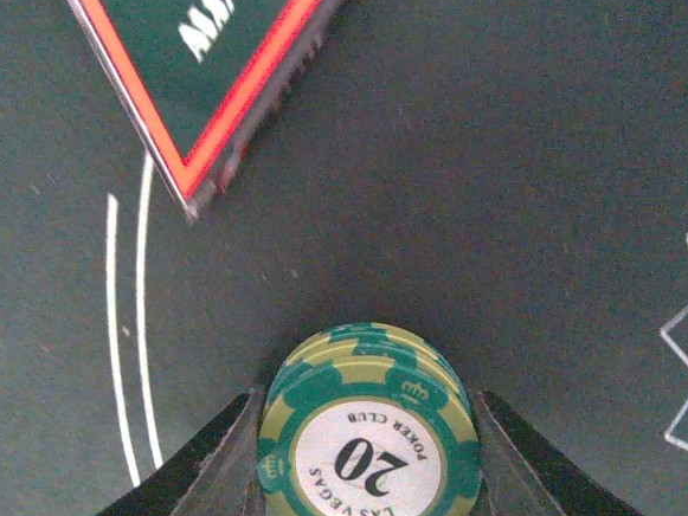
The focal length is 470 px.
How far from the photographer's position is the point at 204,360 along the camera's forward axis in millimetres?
97

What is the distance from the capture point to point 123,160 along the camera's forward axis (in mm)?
89

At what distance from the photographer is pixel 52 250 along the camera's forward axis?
0.09 m

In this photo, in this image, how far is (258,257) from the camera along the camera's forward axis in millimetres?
93

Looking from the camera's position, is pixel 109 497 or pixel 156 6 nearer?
pixel 156 6

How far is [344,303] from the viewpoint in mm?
96

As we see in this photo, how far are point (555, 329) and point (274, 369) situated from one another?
61mm

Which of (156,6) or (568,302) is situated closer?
(156,6)

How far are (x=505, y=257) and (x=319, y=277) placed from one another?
0.04 m

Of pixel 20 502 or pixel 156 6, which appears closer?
pixel 156 6

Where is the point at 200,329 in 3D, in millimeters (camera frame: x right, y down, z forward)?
(-29, 15, 96)

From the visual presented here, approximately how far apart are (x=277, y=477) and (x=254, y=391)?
31mm

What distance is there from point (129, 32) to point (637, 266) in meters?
0.11

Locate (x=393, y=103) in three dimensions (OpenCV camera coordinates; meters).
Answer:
(0.010, -0.030, 0.088)

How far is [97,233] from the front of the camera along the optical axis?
0.299 ft

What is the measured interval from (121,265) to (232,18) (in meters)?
0.05

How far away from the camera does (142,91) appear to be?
76 millimetres

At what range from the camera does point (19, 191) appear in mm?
89

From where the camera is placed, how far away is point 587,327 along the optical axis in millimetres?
98

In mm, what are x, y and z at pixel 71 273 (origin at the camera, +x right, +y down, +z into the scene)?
(-54, 3, 93)
